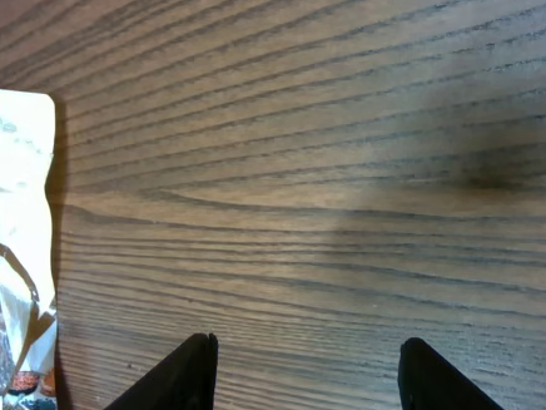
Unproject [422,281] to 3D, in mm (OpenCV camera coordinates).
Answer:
(55, 28, 144)

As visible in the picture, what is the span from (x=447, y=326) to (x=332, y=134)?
8.2 cm

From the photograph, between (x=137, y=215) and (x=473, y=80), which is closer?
(x=473, y=80)

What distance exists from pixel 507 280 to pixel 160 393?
4.58 inches

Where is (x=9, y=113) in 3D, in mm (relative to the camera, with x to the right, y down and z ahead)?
(-131, -46, 216)

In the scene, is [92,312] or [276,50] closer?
[276,50]

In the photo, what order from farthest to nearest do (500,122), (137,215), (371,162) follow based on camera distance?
1. (137,215)
2. (371,162)
3. (500,122)

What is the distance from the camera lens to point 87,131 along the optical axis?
0.20 meters

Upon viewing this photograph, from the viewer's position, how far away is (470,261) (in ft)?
0.44

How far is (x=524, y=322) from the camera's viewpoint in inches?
5.13

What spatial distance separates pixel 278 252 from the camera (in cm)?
16.8

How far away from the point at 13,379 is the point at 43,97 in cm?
15.5

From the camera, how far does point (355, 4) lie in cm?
13.7

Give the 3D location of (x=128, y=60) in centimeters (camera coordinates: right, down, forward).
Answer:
(-6.3, -6.3, 18.5)

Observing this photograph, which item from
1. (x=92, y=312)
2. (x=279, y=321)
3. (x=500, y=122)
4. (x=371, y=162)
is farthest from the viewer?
(x=92, y=312)

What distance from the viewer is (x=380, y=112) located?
0.14 metres

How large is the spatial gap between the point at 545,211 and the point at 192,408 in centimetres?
11.7

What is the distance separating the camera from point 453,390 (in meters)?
0.06

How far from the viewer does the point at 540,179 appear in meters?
0.12

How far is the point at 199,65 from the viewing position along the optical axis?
16.9cm

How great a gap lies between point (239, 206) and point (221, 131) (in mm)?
32

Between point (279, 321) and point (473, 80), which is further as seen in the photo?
point (279, 321)

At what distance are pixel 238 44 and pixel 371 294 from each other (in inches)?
4.30
